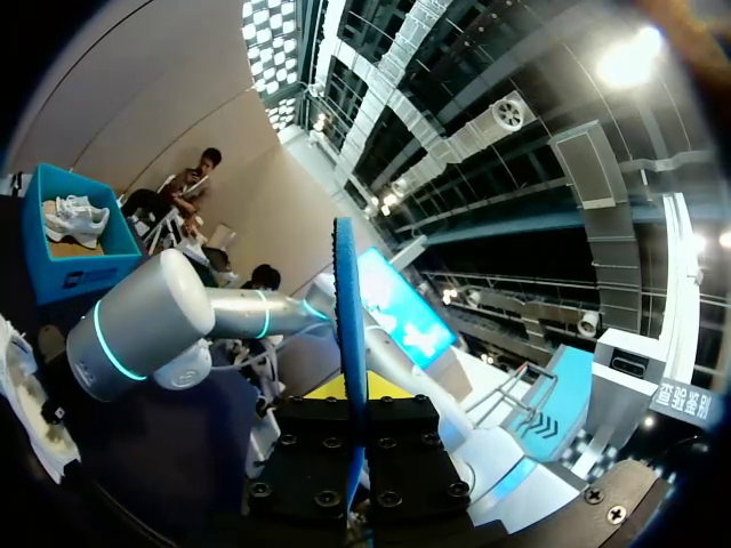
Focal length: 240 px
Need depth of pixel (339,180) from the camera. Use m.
Somewhere near 7.37 metres.

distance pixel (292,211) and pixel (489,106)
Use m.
Just about 3.22 metres.

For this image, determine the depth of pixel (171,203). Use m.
Maybe 1.59 metres.

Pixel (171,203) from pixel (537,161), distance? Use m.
roughly 5.00 metres

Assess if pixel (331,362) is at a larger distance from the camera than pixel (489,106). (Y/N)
N

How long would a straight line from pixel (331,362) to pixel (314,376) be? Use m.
0.20 metres

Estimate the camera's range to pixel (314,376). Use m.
2.00 metres from the camera.

